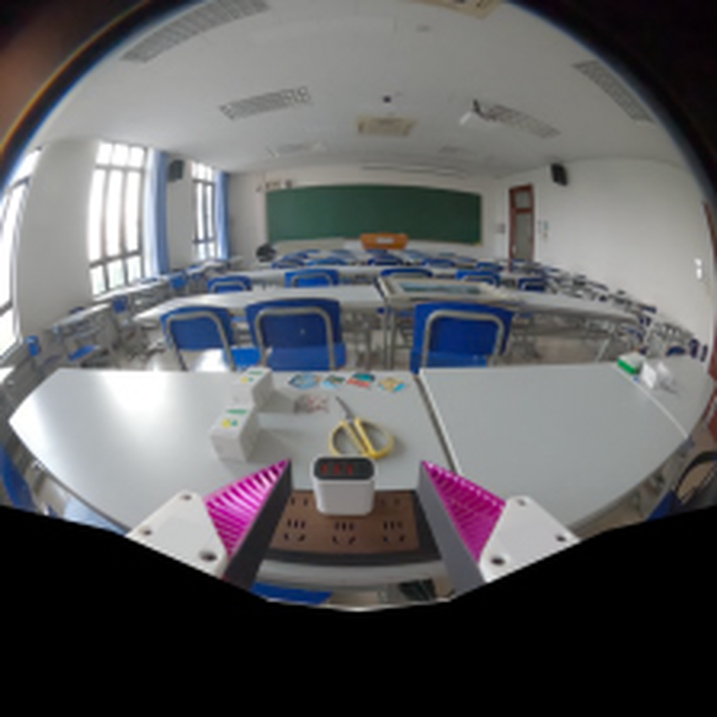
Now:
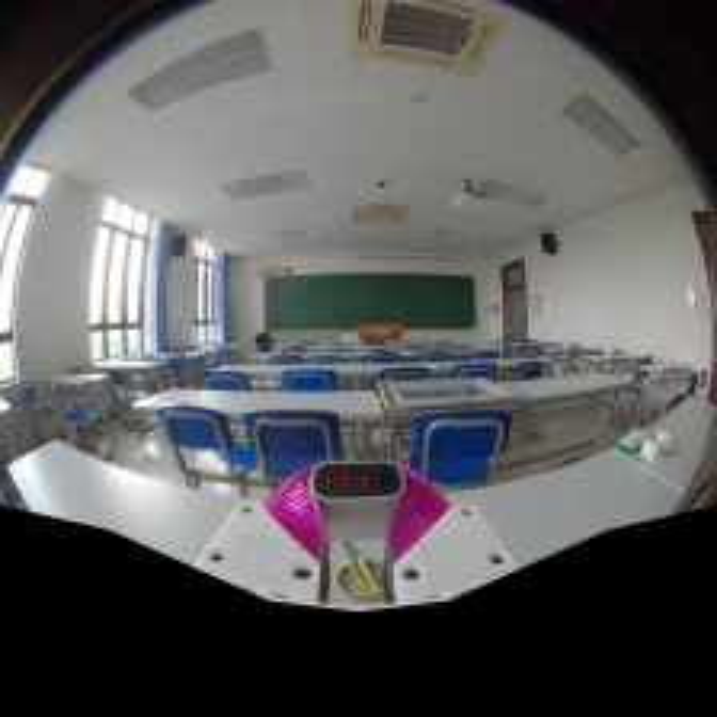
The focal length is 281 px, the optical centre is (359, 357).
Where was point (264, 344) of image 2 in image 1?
[266, 255]
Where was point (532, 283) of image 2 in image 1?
[540, 209]
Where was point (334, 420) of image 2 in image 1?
[335, 308]
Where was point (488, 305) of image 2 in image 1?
[494, 224]
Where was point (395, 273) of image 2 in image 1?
[400, 185]
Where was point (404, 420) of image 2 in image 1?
[405, 313]
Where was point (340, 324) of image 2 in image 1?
[344, 234]
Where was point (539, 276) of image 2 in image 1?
[547, 204]
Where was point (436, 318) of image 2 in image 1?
[442, 231]
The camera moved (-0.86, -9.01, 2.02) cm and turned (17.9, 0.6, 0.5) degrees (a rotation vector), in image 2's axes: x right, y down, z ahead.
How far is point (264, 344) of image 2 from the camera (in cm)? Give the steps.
Same point in image 1: (266, 255)
Lens distortion: too large to triangulate
Depth ≈ 615.2 cm
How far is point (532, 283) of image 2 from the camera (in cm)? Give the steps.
Same point in image 1: (540, 209)
Lens distortion: too large to triangulate
Depth ≈ 535.2 cm
